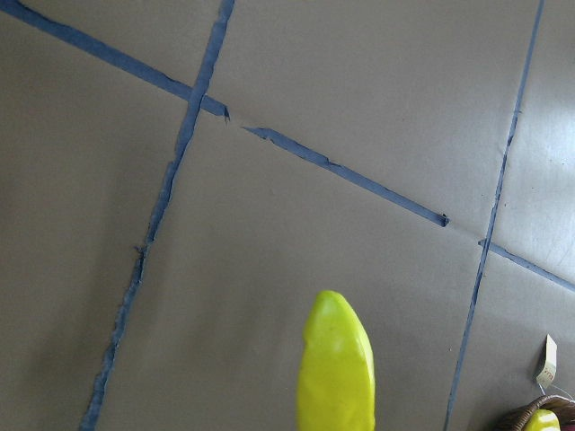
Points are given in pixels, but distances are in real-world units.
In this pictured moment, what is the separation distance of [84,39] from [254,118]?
121mm

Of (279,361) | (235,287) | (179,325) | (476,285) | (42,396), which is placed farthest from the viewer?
(476,285)

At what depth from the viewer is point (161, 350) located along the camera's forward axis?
28.5cm

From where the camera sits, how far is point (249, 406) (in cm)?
32.8

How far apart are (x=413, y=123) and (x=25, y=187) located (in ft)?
1.108

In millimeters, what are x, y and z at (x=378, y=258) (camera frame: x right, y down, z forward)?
(87, 39, 401)

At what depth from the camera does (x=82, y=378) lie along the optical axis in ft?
0.842

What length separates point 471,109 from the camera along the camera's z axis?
0.472 metres

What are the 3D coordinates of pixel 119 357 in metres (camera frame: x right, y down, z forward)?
(-0.109, 0.090, 0.269)

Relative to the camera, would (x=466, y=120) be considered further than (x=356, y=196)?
Yes

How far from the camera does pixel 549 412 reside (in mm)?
546

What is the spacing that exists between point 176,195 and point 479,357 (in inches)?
16.93

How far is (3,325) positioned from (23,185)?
0.079 meters

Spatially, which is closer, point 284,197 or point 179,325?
point 179,325

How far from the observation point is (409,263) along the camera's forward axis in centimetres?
42.7

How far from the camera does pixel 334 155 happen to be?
362 mm

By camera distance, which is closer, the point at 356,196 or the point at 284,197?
the point at 284,197

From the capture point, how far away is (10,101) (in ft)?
0.746

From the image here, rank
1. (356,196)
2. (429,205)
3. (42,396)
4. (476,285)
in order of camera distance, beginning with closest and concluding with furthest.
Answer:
(42,396)
(356,196)
(429,205)
(476,285)

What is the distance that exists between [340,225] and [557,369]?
519 millimetres

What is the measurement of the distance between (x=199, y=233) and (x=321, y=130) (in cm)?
13.6

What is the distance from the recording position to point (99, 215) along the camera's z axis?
0.844 ft

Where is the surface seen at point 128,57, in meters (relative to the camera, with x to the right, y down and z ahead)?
(-0.099, -0.100, 0.261)
